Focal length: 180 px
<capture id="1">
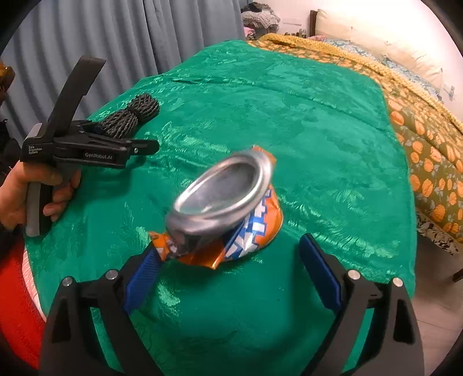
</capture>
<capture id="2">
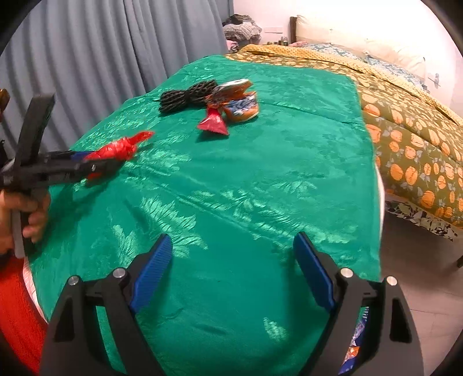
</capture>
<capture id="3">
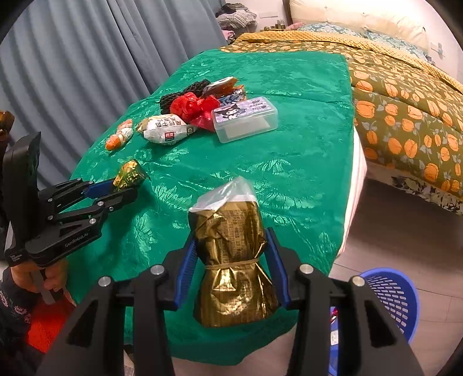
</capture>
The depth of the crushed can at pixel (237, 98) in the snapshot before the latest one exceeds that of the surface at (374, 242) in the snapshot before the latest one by 14.2 centimeters.
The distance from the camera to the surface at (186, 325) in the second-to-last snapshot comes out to 9.3 centimeters.
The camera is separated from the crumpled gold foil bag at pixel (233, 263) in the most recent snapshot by 9.2 centimeters.
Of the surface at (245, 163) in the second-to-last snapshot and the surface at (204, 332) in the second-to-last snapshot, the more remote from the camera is the surface at (245, 163) in the second-to-last snapshot.
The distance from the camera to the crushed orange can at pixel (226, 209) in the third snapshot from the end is 8.1 centimeters.
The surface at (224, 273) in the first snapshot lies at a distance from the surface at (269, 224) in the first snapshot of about 4.4 centimeters.
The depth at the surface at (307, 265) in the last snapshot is 7.5 centimeters.
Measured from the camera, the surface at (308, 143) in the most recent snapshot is 20.8 centimeters away.
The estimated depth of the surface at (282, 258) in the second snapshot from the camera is 11.9 centimeters.
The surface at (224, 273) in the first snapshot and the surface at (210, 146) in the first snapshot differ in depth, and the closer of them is the surface at (224, 273) in the first snapshot.
